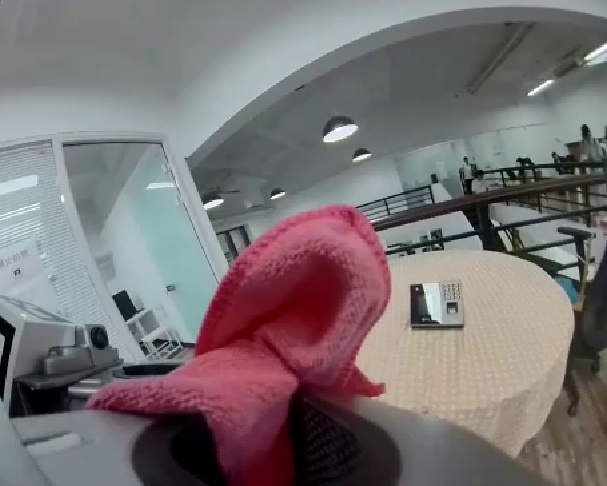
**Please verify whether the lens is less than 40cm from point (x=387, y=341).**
No.

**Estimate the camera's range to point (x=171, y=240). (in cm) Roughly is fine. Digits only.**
202

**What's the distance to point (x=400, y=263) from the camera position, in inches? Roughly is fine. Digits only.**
48

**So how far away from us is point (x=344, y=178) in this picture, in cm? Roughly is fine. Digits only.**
778

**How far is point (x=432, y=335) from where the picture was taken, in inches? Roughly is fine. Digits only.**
22

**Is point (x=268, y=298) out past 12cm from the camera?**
No.

